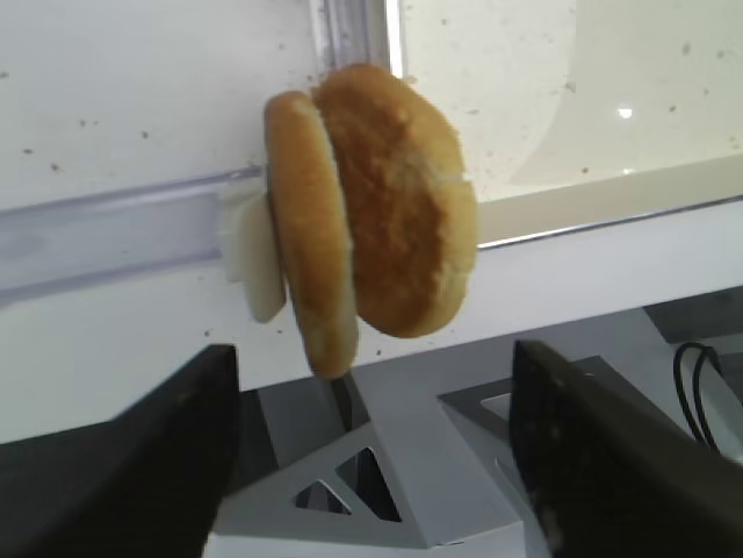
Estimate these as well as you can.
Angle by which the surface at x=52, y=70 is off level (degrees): 0
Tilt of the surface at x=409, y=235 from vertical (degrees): 18
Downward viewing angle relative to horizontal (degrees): 62
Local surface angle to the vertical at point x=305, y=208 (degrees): 56
